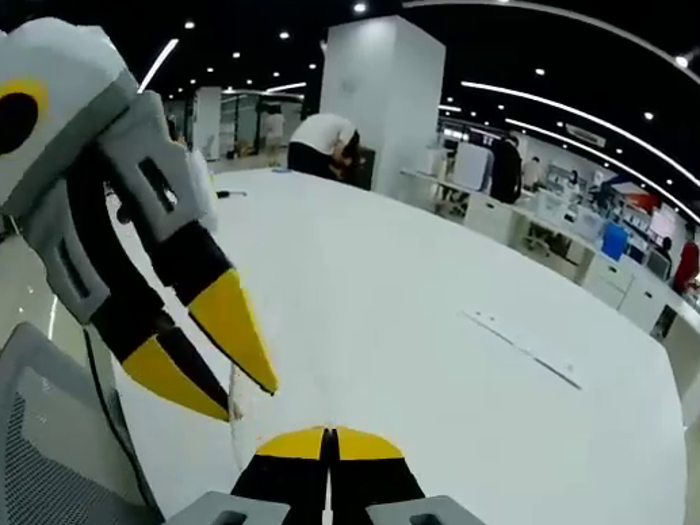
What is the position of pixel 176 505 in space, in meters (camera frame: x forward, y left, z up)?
(0.158, 0.158, -0.226)

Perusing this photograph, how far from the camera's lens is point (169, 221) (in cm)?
8.6

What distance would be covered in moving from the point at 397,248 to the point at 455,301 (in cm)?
22.4

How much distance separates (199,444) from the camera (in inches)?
8.91

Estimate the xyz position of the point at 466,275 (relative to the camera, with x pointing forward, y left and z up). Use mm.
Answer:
(631, -271, -26)

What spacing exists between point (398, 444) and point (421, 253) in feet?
1.637

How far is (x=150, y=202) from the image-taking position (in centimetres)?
8.2

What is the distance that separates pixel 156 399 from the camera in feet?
0.846

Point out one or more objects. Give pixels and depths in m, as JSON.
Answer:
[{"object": "white tabletop", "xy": [436, 295], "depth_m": 0.539}]

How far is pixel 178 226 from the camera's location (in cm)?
8.7

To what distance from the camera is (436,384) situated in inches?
13.68

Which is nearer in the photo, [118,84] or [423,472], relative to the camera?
[118,84]

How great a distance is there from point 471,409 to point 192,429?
13.37 inches

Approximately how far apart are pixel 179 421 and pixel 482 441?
0.357 meters

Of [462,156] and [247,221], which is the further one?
[462,156]

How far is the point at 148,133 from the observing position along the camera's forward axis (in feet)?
0.256

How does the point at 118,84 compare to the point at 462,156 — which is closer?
the point at 118,84

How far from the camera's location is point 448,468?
0.789 feet
